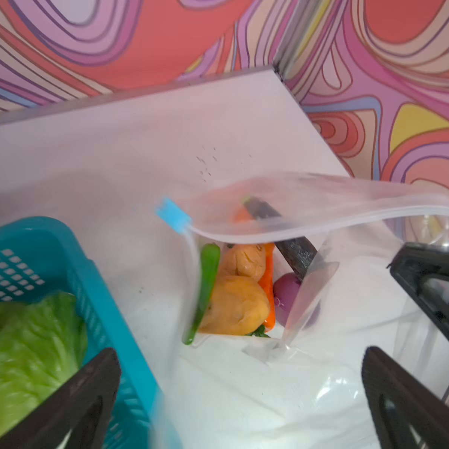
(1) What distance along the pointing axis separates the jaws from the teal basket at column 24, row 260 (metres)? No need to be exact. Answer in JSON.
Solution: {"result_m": 0.15}
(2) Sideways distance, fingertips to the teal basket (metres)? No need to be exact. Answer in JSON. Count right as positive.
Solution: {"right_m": -0.21}
